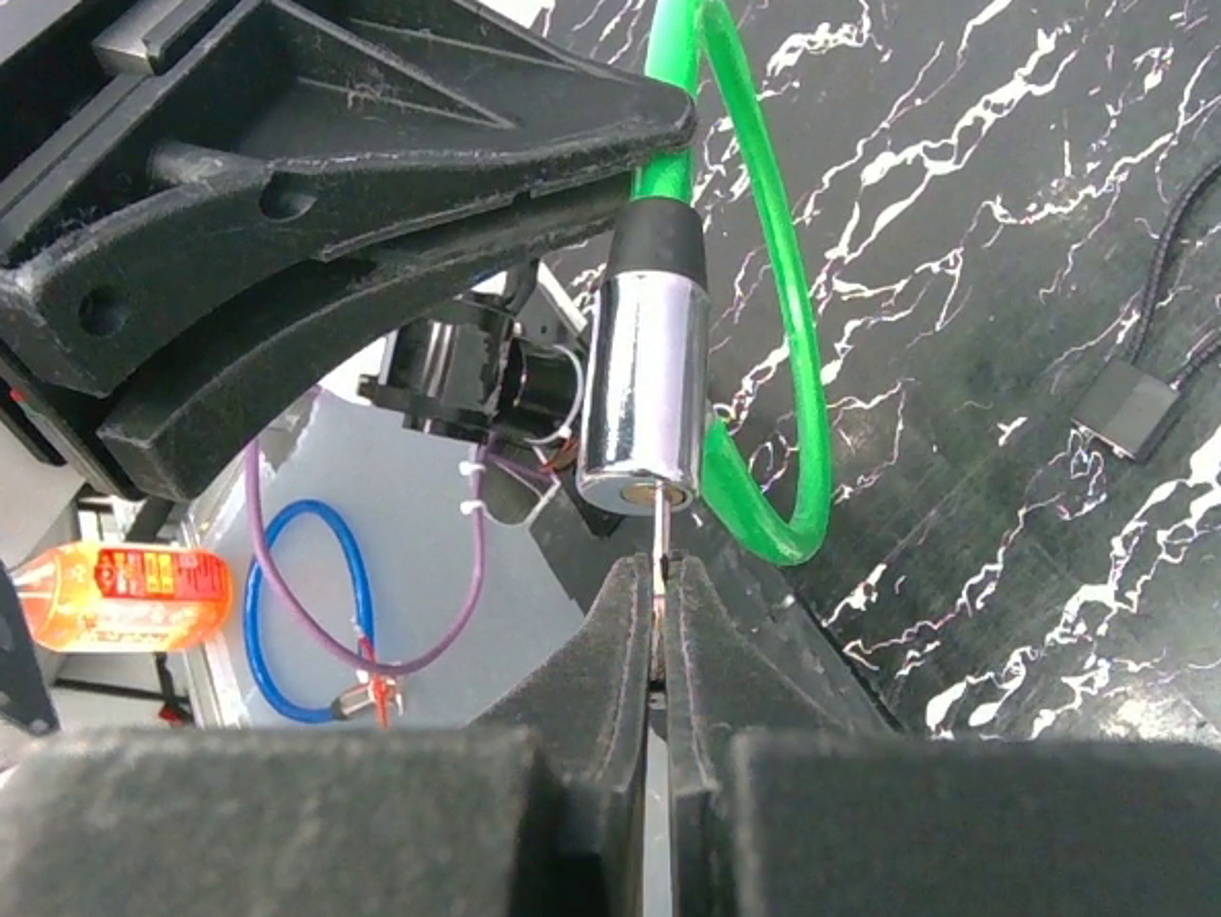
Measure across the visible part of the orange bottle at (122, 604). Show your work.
True size ≈ 9.5 cm
Edges: (122, 545), (122, 650)
Size in the image = 650 - 545 = 105 px
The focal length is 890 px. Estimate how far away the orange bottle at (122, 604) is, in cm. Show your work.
Distance from the camera = focal length · true size / size in the image = 890 · 9.5 / 105 = 80.5 cm
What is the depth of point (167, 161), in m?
0.139
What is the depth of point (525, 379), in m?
0.524
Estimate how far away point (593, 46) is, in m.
0.637
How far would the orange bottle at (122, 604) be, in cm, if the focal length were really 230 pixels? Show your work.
Distance from the camera = focal length · true size / size in the image = 230 · 9.5 / 105 = 20.8 cm
